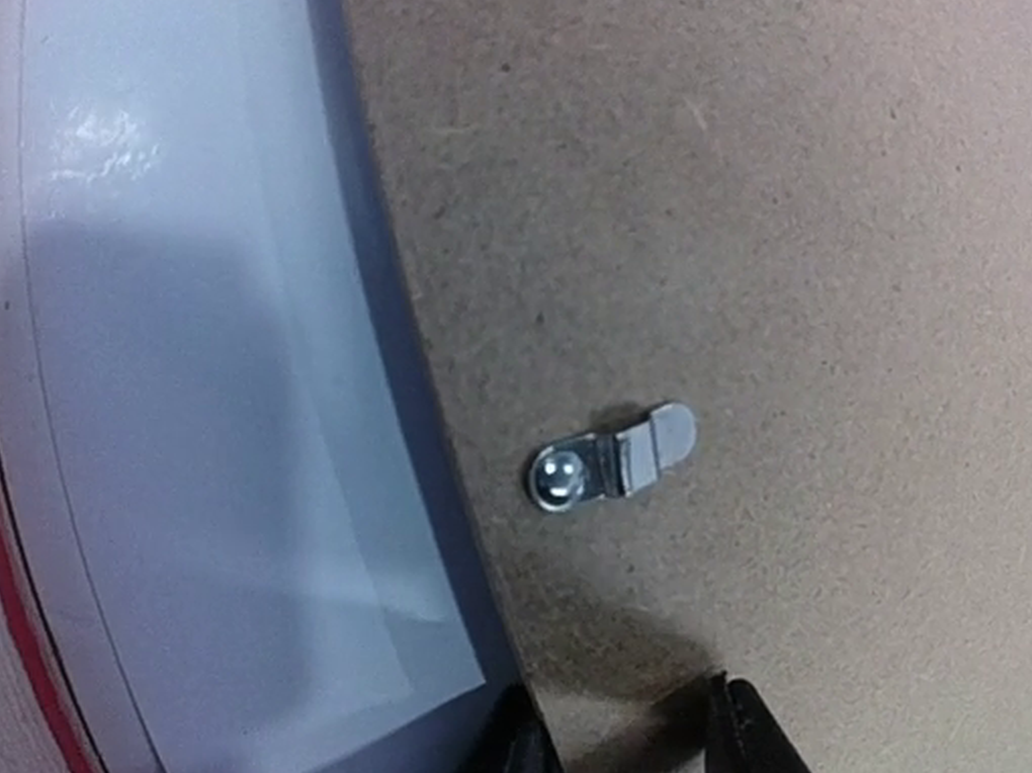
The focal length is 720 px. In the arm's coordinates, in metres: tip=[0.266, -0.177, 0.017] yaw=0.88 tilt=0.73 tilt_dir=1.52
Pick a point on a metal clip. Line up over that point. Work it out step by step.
Metal clip: at (581, 468)
Spot straight below the gripper: (625, 710)
Gap right in the image ≈ -0.009 m
Gap up in the image ≈ 0.038 m
Image right, in the arm's axes = (cos(yaw), sin(yaw)) = (cos(0.88), sin(0.88)) = (0.637, 0.771)
Image up, in the arm's axes = (-sin(yaw), cos(yaw)) = (-0.771, 0.637)
Move = gap right × image right + gap up × image up = -0.009 × (0.637, 0.771) + 0.038 × (-0.771, 0.637) = (-0.035, 0.017) m
Target = tip + move = (0.266, -0.177) + (-0.035, 0.017) = (0.231, -0.160) m
Length of the move = √((-0.035)² + 0.017²) = 0.039 m
Lined up before moving (within 0.02 m)? 0.039 ≥ 0.02, so no
